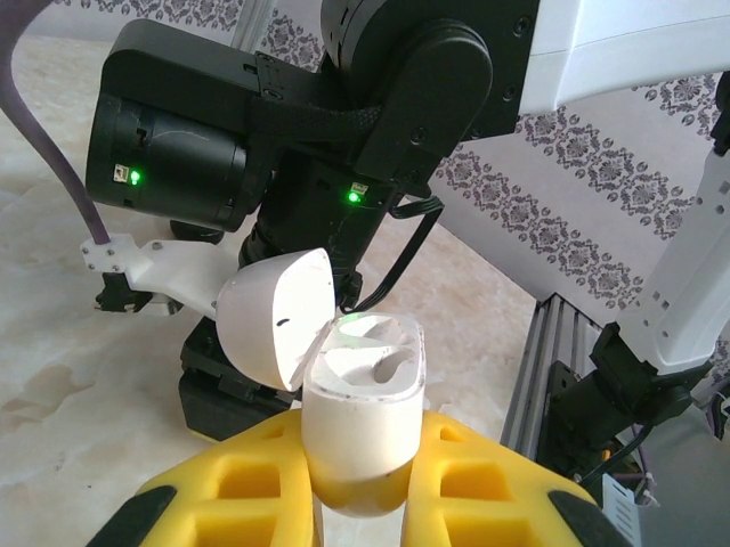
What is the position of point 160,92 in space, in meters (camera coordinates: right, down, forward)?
(-0.068, -0.064, 0.153)

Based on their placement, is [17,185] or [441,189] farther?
[441,189]

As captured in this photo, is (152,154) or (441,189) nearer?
(152,154)

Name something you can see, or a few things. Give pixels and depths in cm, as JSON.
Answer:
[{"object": "white charging case", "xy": [363, 410], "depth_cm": 6.7}]

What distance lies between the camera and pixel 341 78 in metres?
0.162

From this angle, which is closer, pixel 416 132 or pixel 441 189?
pixel 416 132

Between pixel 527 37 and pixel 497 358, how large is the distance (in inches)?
16.99

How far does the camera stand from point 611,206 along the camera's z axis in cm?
68.4

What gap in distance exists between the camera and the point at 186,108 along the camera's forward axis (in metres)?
0.159

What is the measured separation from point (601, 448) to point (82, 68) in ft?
2.425

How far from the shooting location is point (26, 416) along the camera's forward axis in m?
0.247

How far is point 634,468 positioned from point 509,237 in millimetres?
396

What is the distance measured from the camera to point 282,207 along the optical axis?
19.8 cm

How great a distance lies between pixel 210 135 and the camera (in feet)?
0.546

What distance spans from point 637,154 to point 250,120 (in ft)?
2.191

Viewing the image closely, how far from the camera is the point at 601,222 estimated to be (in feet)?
2.289

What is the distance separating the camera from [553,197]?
0.716 metres

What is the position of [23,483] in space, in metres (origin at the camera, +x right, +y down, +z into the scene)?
(-0.169, 0.104, 0.224)
